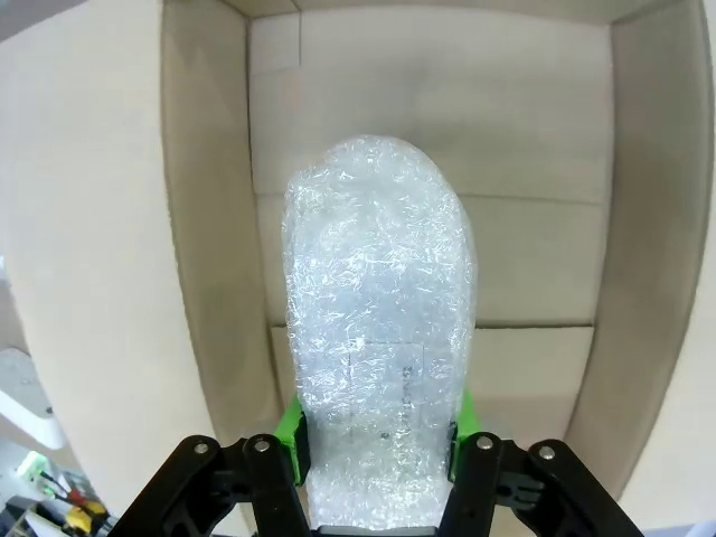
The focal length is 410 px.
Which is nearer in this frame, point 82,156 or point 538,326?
point 82,156

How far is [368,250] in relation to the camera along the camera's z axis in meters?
0.105

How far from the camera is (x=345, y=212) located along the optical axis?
0.345 ft

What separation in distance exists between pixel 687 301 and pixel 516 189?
130 mm

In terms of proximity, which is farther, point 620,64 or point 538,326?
point 538,326

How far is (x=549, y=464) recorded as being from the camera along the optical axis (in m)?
0.088

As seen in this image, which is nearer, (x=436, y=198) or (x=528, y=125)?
(x=436, y=198)

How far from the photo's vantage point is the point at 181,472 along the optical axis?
0.291 feet

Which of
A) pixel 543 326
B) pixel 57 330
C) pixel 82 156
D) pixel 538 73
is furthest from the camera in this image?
pixel 543 326

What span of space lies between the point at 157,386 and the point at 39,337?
0.269 ft

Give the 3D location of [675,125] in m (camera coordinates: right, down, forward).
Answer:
(0.166, -0.080, 0.154)

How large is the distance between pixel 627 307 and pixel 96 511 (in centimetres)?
103.4

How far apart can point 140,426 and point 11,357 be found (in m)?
0.320

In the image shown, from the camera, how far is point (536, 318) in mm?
274

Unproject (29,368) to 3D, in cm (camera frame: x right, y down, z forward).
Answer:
(-38.0, 10.3, 34.9)

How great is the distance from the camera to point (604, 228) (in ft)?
0.809

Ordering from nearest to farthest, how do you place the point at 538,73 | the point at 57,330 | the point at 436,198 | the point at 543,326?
the point at 436,198 → the point at 57,330 → the point at 538,73 → the point at 543,326

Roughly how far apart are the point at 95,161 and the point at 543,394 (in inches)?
13.22

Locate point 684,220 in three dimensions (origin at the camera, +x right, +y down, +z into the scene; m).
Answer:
(0.168, -0.030, 0.159)

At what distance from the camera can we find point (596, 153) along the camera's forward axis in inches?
9.09

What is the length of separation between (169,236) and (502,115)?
8.12 inches

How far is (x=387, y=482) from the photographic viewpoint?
123mm

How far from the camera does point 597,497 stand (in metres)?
0.074
